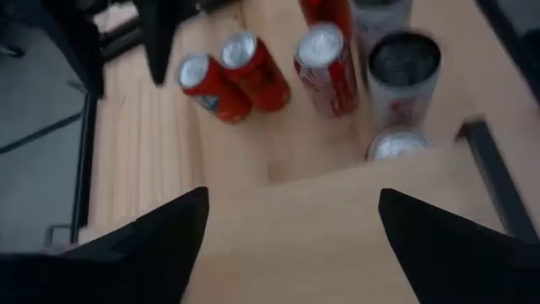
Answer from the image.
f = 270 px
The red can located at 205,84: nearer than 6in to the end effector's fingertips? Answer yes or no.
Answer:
no
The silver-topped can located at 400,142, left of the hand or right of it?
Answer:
right
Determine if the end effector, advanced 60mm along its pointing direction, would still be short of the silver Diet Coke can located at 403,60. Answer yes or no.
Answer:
yes
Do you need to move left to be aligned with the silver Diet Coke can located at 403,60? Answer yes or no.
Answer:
no
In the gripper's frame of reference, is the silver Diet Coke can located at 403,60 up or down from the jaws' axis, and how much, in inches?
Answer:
up 2.0in
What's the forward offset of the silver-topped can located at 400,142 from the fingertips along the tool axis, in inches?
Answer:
5.1in
